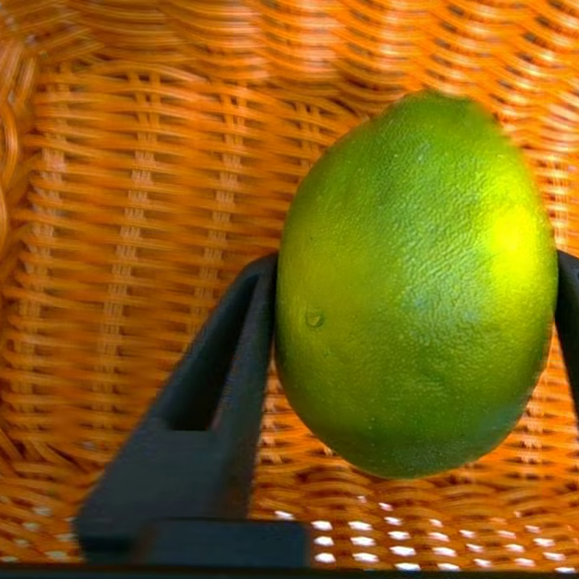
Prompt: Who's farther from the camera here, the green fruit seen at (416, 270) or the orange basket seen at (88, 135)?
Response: It's the orange basket.

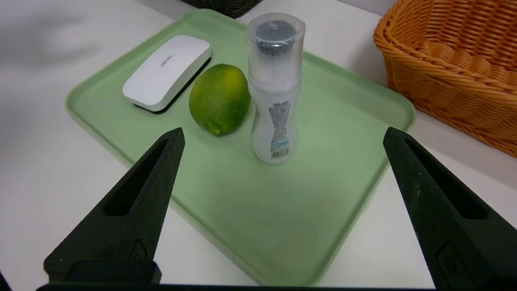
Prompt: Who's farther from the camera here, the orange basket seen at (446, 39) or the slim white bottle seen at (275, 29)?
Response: It's the orange basket.

